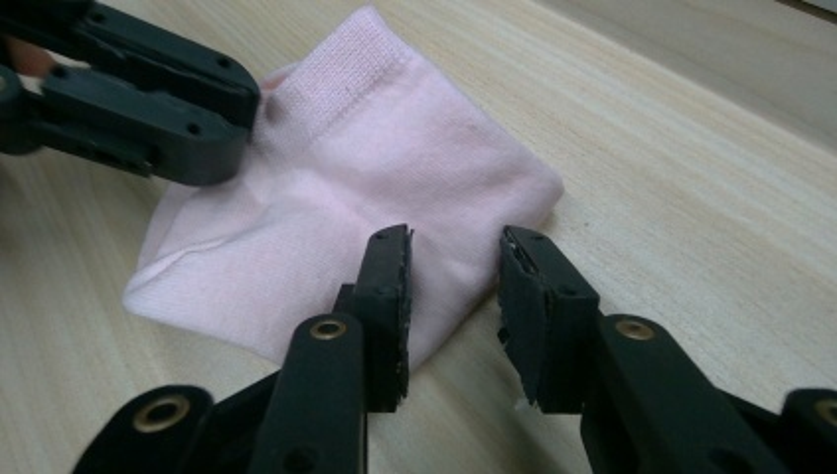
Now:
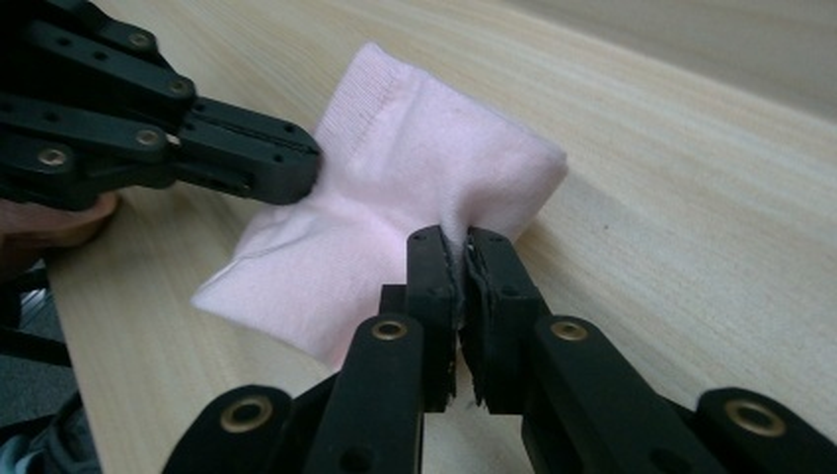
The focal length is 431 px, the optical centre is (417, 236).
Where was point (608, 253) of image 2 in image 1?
[588, 252]
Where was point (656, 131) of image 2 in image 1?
[638, 128]
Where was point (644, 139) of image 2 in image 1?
[626, 135]
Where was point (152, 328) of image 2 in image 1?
[58, 309]
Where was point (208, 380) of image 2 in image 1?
[129, 372]
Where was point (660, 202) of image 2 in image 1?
[640, 202]
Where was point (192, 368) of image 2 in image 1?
[109, 357]
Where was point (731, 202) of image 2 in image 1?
[708, 207]
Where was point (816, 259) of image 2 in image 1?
[782, 270]
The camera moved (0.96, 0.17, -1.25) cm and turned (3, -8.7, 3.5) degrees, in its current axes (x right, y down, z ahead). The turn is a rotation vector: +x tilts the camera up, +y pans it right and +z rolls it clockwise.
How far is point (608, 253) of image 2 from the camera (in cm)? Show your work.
Same point in image 1: (588, 252)
Lens distortion: small
With the camera's turn undone = (588, 252) rotated by (-3, 8.7, -3.5) degrees = (671, 263)
Disparity in x = 671 - 608 = 63 px
Pixels from centre = 671 - 417 = 254 px
Depth = (focal length · move right - pixels from centre · move ahead) / disparity = (431 · 0.96 - 254 · (-1.25)) / 63 = (413.76 - (-317.5)) / 63 = 731.26 / 63 = 11.6 cm
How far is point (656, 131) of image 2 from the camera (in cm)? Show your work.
Same point in image 1: (638, 128)
Lens distortion: small
With the camera's turn undone = (638, 128) rotated by (-3, 8.7, -3.5) degrees = (717, 126)
Disparity in x = 717 - 656 = 61 px
Pixels from centre = 717 - 417 = 300 px
Depth = (focal length · move right - pixels from centre · move ahead) / disparity = (431 · 0.96 - 300 · (-1.25)) / 61 = (413.76 - (-375)) / 61 = 788.76 / 61 = 12.9 cm
